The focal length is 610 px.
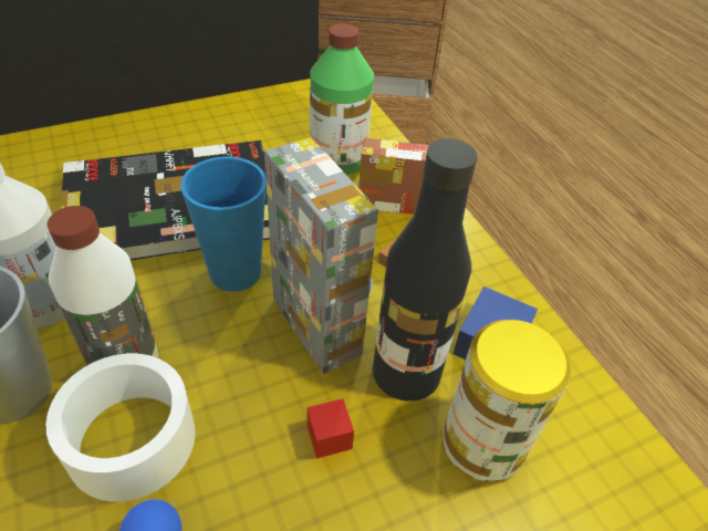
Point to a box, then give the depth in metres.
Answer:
(392, 174), 0.634 metres

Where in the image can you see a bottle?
[341, 99]

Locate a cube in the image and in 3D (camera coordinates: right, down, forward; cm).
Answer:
(330, 428), at (-1.8, 12.2, 45.6)

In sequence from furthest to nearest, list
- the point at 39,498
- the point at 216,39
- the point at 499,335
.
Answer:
the point at 216,39
the point at 39,498
the point at 499,335

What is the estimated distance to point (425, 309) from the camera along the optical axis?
421mm

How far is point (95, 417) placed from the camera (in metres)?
0.48

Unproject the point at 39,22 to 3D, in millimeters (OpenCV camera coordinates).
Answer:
(-411, -317, 795)

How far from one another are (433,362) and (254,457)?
155 mm

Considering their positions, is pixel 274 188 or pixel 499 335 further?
pixel 274 188

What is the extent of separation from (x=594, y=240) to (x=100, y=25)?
131.3cm

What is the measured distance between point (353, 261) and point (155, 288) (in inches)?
9.32

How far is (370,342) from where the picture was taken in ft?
1.80

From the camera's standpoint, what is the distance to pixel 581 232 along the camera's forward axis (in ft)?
5.46

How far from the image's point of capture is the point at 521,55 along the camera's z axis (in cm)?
234.7

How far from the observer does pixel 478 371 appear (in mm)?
390

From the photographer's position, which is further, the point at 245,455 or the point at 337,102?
the point at 337,102

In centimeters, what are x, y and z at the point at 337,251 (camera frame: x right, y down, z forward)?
(-1.1, -1.0, 42.0)

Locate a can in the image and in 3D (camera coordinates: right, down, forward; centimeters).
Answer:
(503,398), at (9.4, 8.3, 38.1)

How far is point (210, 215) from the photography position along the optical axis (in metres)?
0.50

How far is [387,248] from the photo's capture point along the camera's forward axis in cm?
61.0

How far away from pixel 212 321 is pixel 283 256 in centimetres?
10.7
